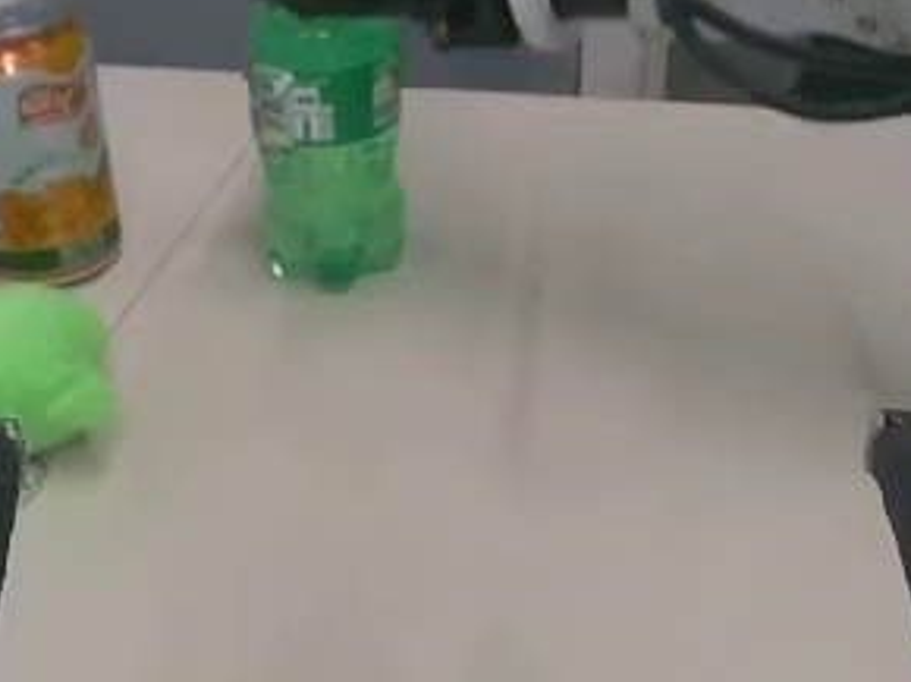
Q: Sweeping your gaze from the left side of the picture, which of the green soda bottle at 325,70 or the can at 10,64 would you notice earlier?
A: the can
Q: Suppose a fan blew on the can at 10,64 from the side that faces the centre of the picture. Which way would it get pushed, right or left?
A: left
